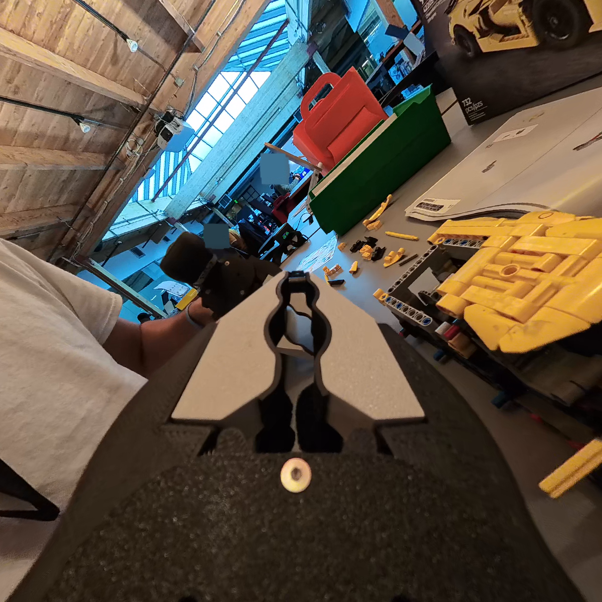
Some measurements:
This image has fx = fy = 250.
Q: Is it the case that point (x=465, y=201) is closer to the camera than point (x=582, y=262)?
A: No.
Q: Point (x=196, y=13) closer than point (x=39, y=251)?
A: Yes.
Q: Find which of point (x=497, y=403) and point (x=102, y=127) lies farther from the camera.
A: point (x=102, y=127)
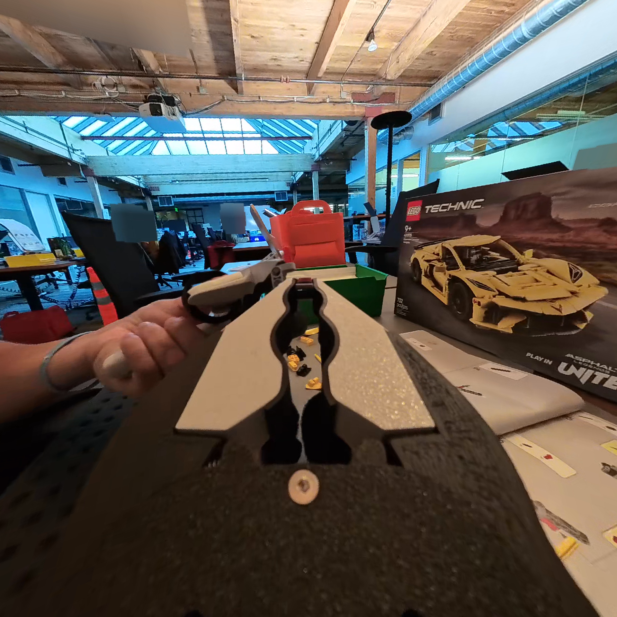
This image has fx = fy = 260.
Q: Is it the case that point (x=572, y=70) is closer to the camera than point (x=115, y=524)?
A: No.
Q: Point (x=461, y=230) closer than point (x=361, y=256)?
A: Yes.
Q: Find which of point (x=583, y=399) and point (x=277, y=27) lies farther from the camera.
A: point (x=277, y=27)
